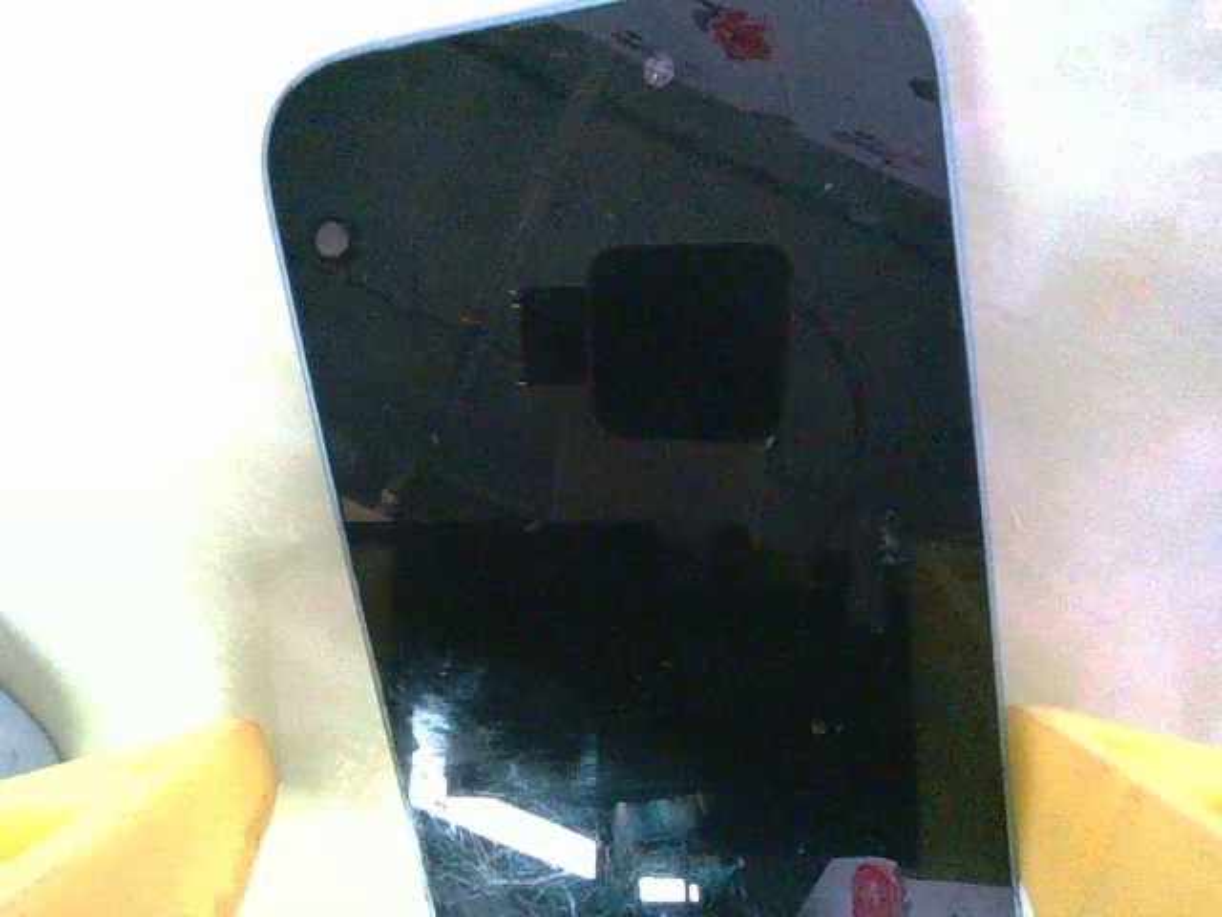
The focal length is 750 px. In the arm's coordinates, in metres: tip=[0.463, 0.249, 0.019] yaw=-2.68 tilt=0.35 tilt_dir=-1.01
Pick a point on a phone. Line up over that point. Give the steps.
Phone: pixel (621, 253)
Going straight down, the gripper lands at: (630, 741)
Gap right in the image ≈ 0.000 m
Gap up in the image ≈ 0.061 m
Image right, in the arm's axes = (cos(yaw), sin(yaw)) = (cos(-2.68), sin(-2.68)) = (-0.895, -0.445)
Image up, in the arm's axes = (-sin(yaw), cos(yaw)) = (0.445, -0.895)
Move = gap right × image right + gap up × image up = 0.000 × (-0.895, -0.445) + 0.061 × (0.445, -0.895) = (0.027, -0.055) m
Goal = tip + move = (0.463, 0.249) + (0.027, -0.055) = (0.490, 0.194) m
Length of the move = √(0.027² + (-0.055)²) = 0.061 m
Lined up already (within 0.02 m)? 0.061 ≥ 0.02, so no
